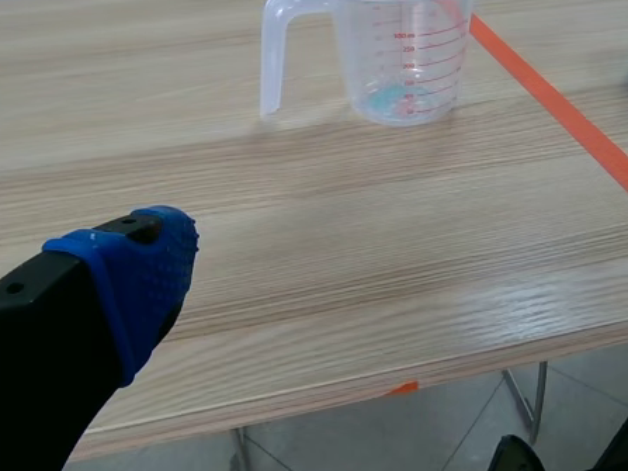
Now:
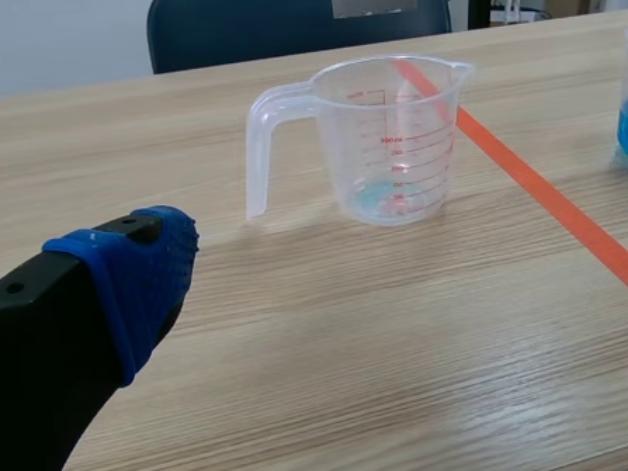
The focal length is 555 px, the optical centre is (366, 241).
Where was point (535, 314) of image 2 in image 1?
[533, 210]
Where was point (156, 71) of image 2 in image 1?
out of view
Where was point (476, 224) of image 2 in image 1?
[484, 128]
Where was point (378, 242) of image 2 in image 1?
[387, 141]
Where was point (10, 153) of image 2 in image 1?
[29, 49]
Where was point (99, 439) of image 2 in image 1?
hidden
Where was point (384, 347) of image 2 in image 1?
[386, 233]
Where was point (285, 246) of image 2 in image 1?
[297, 142]
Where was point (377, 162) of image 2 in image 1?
[388, 59]
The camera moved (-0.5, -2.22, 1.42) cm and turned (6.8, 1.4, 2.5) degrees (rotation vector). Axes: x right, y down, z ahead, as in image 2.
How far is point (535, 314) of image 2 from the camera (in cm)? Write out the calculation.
Match in image 1: (533, 210)
Lens distortion: small
Corrected for the turn = (533, 210) rotated by (-6.8, -1.4, -2.5) degrees = (518, 269)
Disparity in y = 269 − 314 = -45 px
Pixels from centre = 269 − 241 = 28 px
Depth = (focal length × move down − pixels from centre × move ahead) / disparity = (555 × (-2.22) − 28 × 1.42) / (-45) = (-1232.1 − 39.76) / (-45) = -1271.86 / (-45) = 28.3 cm
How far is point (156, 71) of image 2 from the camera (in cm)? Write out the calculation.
Match in image 1: out of view, so can't triangulate
Estimated depth ≈ 74.2 cm
